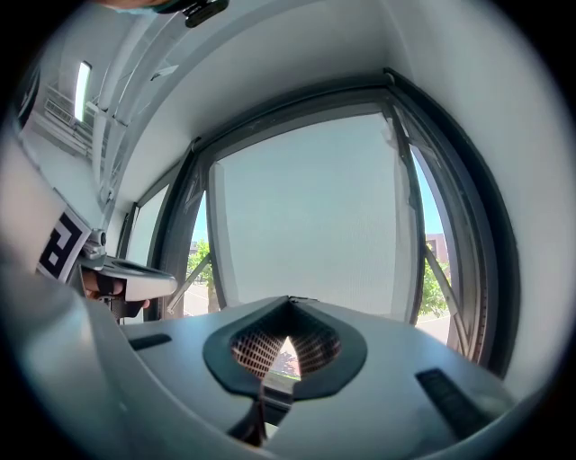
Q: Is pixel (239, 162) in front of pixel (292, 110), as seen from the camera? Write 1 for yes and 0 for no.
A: 0
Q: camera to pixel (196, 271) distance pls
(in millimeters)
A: 510 millimetres
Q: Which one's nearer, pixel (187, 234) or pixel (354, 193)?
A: pixel (354, 193)
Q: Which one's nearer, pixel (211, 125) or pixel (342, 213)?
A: pixel (342, 213)
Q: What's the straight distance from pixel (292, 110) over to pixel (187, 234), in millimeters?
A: 625 millimetres
